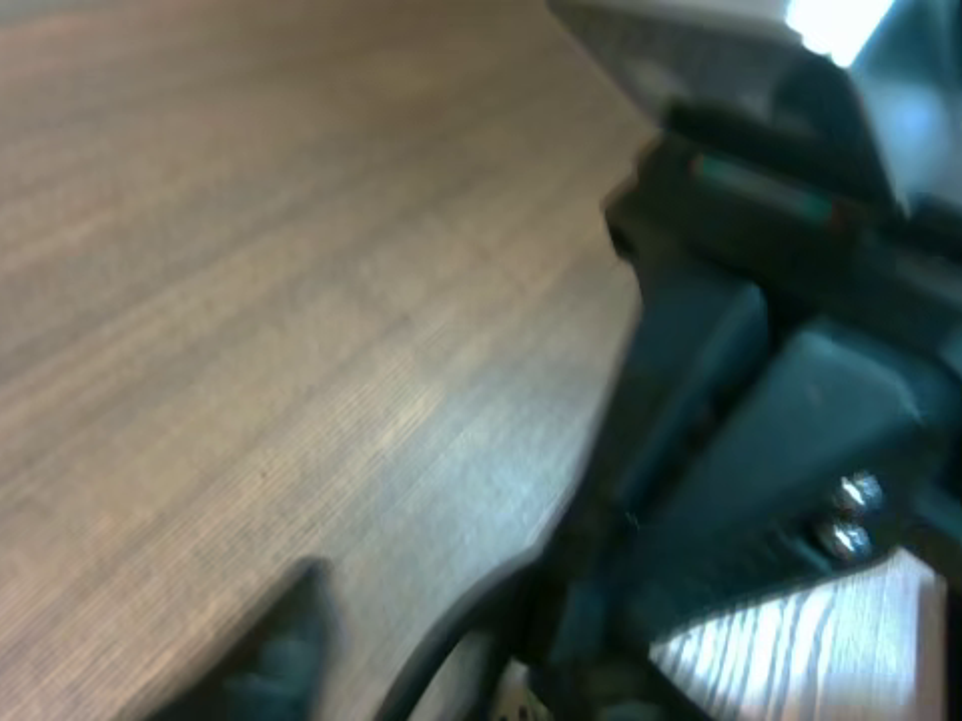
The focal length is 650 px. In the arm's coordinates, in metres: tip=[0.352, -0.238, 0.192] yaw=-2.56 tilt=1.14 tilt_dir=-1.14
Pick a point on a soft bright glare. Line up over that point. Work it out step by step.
Soft bright glare: pixel (840, 39)
Where the gripper would land: below the image
Gap right in the image ~ 0.019 m
Gap up in the image ~ 0.036 m
Image right, in the arm's axes = (cos(yaw), sin(yaw)) = (cos(-2.56), sin(-2.56)) = (-0.836, -0.549)
Image up, in the arm's axes = (-sin(yaw), cos(yaw)) = (0.549, -0.836)
Move = gap right * image right + gap up * image up = 0.019 * (-0.836, -0.549) + 0.036 * (0.549, -0.836) = (0.004, -0.041) m
Target = tip + move = (0.352, -0.238) + (0.004, -0.041) = (0.356, -0.279) m
Length of the move = sqrt(0.004**2 + (-0.041)**2) = 0.041 m
Lined up before the move (within 0.02 m)? 0.041 >= 0.02, so no
